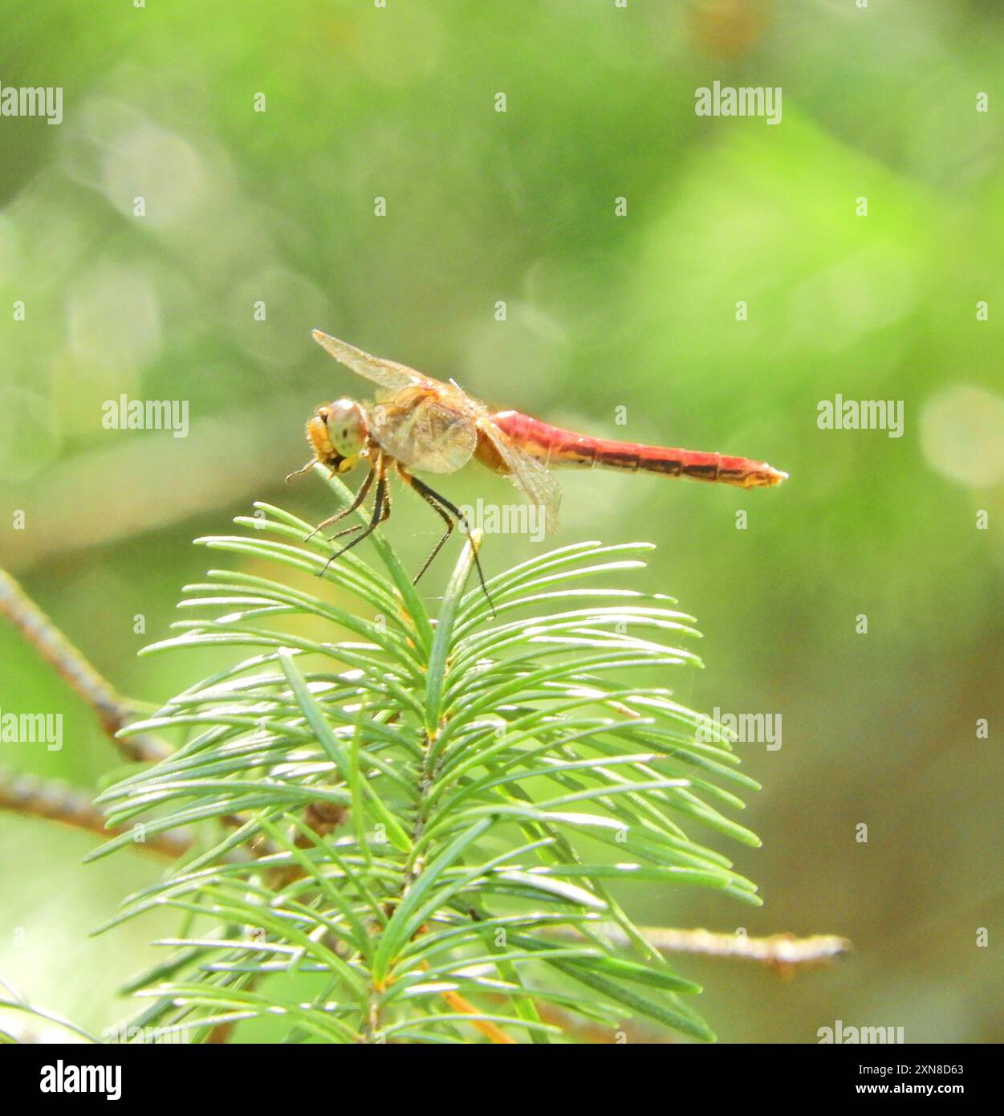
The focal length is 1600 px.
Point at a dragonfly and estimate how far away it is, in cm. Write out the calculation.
Position in the image: (464, 437)
Endpoints: (306, 429), (786, 477)
Apparent size = sqrt((786 - 306)^2 + (477 - 429)^2) = 482 px
Actual size: about 3.6 cm
Distance from the camera = focal length * actual size / apparent size = 1600 * 3.6 / 482 = 12.0 cm
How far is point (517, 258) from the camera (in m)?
0.17
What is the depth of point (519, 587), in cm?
9.3
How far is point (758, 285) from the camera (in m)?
0.13
